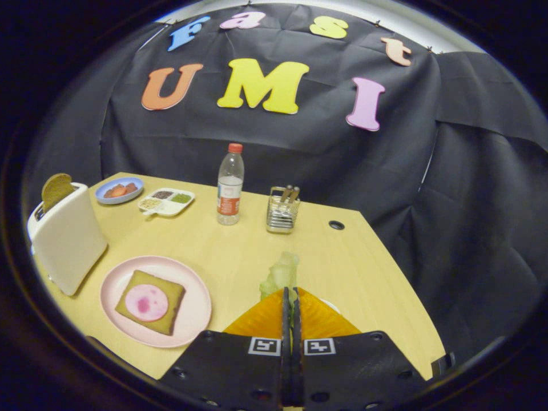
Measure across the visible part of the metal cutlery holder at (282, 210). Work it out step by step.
Real size: about 8.1 cm
Edges: (267, 207), (297, 214)
Apparent size = sqrt((297 - 267)^2 + (214 - 207)^2) = 31 px
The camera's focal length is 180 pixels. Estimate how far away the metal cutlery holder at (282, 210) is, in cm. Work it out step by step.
Distance from the camera = focal length * real size / apparent size = 180 * 8.1 / 31 = 47.0 cm
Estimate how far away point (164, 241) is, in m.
0.335
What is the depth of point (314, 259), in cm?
41.7
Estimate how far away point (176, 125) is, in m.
0.605
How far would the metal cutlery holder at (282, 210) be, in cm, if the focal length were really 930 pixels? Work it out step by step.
Distance from the camera = focal length * real size / apparent size = 930 * 8.1 / 31 = 243.0 cm
